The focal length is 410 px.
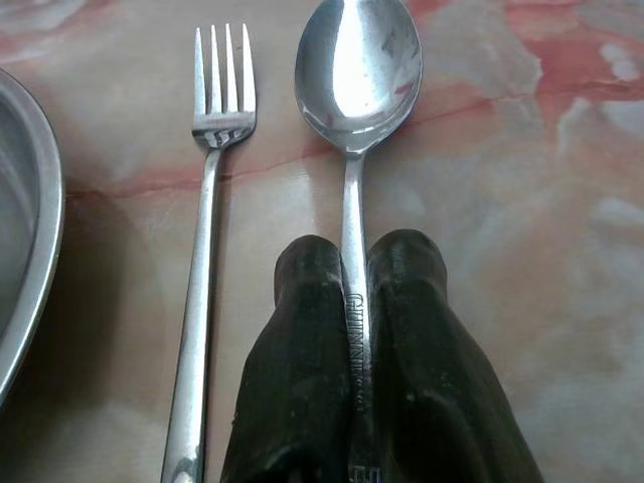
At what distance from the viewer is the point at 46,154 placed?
0.10 meters

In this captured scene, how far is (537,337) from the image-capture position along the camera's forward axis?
104 millimetres

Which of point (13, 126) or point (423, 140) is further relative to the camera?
point (423, 140)

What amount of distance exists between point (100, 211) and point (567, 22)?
206 millimetres

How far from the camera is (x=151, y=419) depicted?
3.77 inches

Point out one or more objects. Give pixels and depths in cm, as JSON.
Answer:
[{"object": "fork", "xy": [207, 200], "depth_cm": 12.6}, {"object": "spoon", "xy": [353, 121], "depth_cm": 12.9}]

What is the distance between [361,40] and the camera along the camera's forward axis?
12.6 cm

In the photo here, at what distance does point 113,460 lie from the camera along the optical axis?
3.59 inches

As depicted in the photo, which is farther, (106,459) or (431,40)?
(431,40)

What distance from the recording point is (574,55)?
167mm

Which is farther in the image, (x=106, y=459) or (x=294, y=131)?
(x=294, y=131)

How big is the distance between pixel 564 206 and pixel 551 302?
0.112 ft

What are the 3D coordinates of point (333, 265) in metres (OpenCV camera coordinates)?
(0.002, 0.005, 0.090)

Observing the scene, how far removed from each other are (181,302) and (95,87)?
0.372 feet

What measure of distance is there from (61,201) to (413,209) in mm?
93

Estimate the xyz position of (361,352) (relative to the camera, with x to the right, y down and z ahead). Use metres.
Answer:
(0.008, 0.024, 0.087)

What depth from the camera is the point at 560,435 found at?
9.2cm

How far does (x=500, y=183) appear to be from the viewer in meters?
0.13
